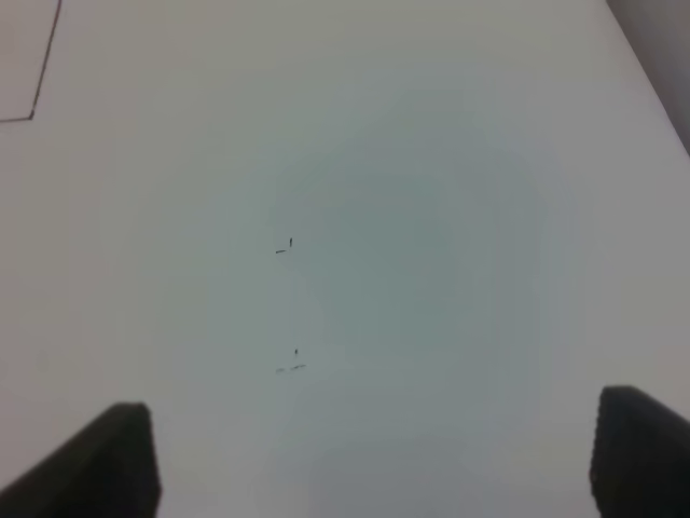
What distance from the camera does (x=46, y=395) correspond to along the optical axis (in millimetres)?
381

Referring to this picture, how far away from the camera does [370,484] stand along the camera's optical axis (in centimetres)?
35.1

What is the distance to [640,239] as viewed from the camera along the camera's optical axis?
0.446m

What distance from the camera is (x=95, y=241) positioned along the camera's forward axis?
44.5 cm

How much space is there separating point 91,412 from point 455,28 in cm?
42.9

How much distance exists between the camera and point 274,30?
1.900ft

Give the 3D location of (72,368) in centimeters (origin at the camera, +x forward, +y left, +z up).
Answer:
(39.1, 16.2, -6.4)

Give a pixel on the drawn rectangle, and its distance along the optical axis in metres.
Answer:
(35, 84), 0.537 metres

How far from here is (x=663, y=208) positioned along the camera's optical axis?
46.1 centimetres

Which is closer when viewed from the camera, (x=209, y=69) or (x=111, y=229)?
(x=111, y=229)

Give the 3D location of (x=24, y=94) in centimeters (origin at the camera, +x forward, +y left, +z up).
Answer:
(53.0, 25.8, 13.2)

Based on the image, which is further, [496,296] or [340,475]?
[496,296]

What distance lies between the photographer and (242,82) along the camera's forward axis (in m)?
0.540

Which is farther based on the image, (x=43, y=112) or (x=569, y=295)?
(x=43, y=112)

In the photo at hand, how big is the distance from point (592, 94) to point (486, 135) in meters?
0.100

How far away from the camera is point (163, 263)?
43.5 cm

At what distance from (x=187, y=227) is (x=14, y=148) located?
157 millimetres

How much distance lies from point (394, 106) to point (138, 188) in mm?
206
